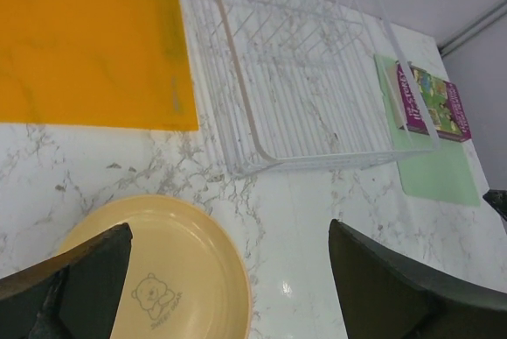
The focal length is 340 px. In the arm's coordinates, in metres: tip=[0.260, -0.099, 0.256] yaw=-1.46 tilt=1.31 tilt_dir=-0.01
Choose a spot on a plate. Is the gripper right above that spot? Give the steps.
Plate: pixel (167, 301)
Spot straight below the gripper: (135, 291)
Gap right in the image ≈ 0.034 m
Gap up in the image ≈ -0.009 m
Image right, in the arm's axes = (cos(yaw), sin(yaw)) = (cos(-1.46), sin(-1.46)) = (0.111, -0.994)
Image up, in the arm's axes = (-sin(yaw), cos(yaw)) = (0.994, 0.111)
Move = gap right × image right + gap up × image up = 0.034 × (0.111, -0.994) + (-0.009) × (0.994, 0.111) = (-0.005, -0.035) m
Target = tip + move = (0.260, -0.099) + (-0.005, -0.035) = (0.255, -0.134) m
Distance to move = √((-0.005)² + (-0.035)²) = 0.035 m
Lined up (within 0.02 m)? 0.035 ≥ 0.02, so no
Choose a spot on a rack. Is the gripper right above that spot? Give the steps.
Rack: pixel (245, 144)
Spot straight below the gripper: (135, 291)
Gap right in the image ≈ 0.132 m
Gap up in the image ≈ 0.206 m
Image right, in the arm's axes = (cos(yaw), sin(yaw)) = (cos(-1.46), sin(-1.46)) = (0.111, -0.994)
Image up, in the arm's axes = (-sin(yaw), cos(yaw)) = (0.994, 0.111)
Move = gap right × image right + gap up × image up = 0.132 × (0.111, -0.994) + 0.206 × (0.994, 0.111) = (0.219, -0.108) m
Target = tip + move = (0.260, -0.099) + (0.219, -0.108) = (0.479, -0.207) m
Distance to move = √(0.219² + (-0.108)²) = 0.244 m
Lined up (within 0.02 m)? 0.244 ≥ 0.02, so no
